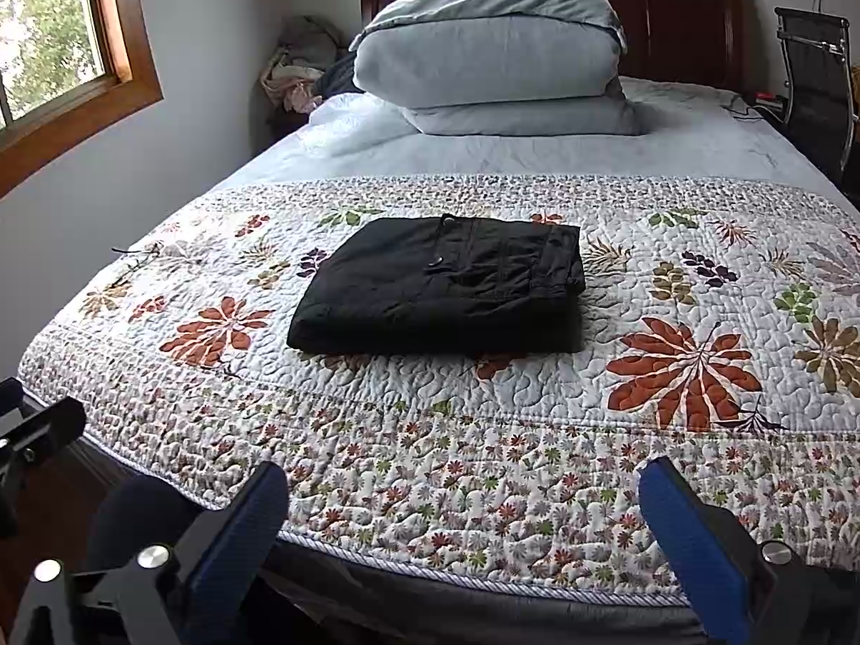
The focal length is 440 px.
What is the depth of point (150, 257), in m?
0.77
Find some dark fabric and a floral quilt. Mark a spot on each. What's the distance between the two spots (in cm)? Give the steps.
Dark fabric: at (446, 284), depth ≈ 46.2 cm
Floral quilt: at (763, 345), depth ≈ 41.0 cm
Offset across the image ≈ 36.1 cm
Depth offset = 46.2 - 41.0 = 5.2 cm
Straight-line distance = √(offset across the image² + depth offset²) = √(36.1² + 5.2²) = 36.5 cm
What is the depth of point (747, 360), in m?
0.40
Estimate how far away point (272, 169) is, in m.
1.12
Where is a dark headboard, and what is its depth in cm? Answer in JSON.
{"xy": [679, 19], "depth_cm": 137.5}
